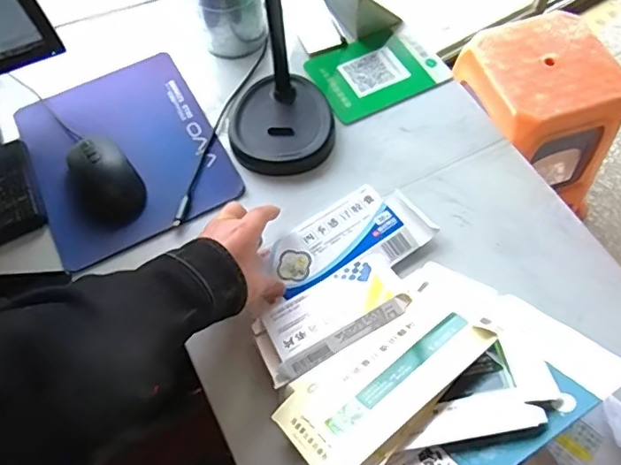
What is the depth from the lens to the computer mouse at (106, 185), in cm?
58.4
